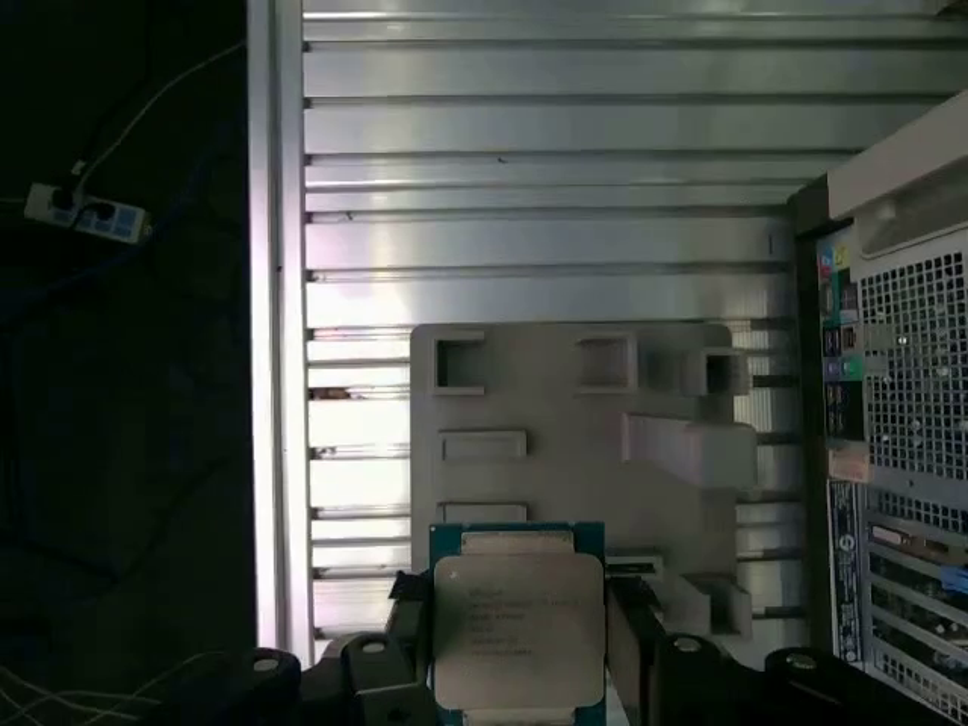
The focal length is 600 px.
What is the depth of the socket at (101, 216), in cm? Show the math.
Actual span ≈ 23.9 cm
Endpoints: (28, 199), (147, 228)
Span in the image = √((147 - 28)² + (228 - 199)²) = 122 px
Depth = focal length · actual span / span in the image = 600 · 23.9 / 122 = 117.5 cm
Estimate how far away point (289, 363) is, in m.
0.398
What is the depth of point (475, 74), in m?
0.409
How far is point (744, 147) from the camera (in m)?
0.414
